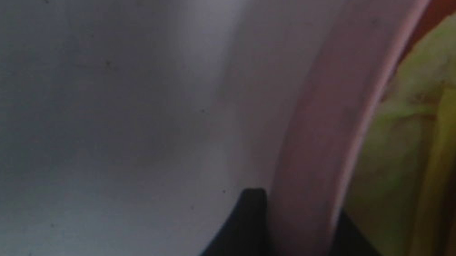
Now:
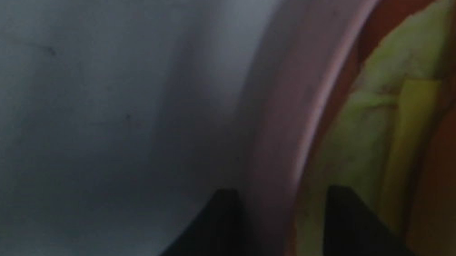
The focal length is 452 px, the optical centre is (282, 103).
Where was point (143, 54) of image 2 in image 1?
[121, 10]
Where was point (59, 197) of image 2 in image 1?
[46, 125]
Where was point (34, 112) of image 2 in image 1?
[29, 49]
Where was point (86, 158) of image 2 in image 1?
[70, 94]
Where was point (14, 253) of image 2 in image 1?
[6, 170]
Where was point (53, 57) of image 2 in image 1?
[46, 4]
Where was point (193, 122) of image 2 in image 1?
[163, 73]
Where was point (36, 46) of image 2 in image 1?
out of view
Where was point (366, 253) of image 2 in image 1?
on the gripper
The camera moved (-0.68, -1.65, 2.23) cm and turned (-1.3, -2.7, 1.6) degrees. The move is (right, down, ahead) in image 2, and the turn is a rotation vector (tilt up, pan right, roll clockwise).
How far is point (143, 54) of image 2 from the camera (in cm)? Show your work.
Same point in image 1: (121, 10)
Lens distortion: small
With the camera's turn undone = (121, 10) rotated by (1.3, 2.7, -1.6) degrees = (141, 5)
Disparity in y = 5 - 54 = -49 px
Pixels from centre = 5 - 103 = -98 px
Depth = (focal length * move down - pixels from centre * move ahead) / disparity = (452 * (-1.65) - (-98) * 2.23) / (-49) = (-745.8 - (-218.54)) / (-49) = -527.26 / (-49) = 10.8 cm
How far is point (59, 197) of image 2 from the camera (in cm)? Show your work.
Same point in image 1: (46, 125)
Lens distortion: small
With the camera's turn undone = (46, 125) rotated by (1.3, 2.7, -1.6) degrees = (73, 120)
Disparity in y = 120 - 197 = -77 px
Pixels from centre = 120 - 103 = 17 px
Depth = (focal length * move down - pixels from centre * move ahead) / disparity = (452 * (-1.65) - 17 * 2.23) / (-77) = (-745.8 - 37.91) / (-77) = -783.71 / (-77) = 10.2 cm
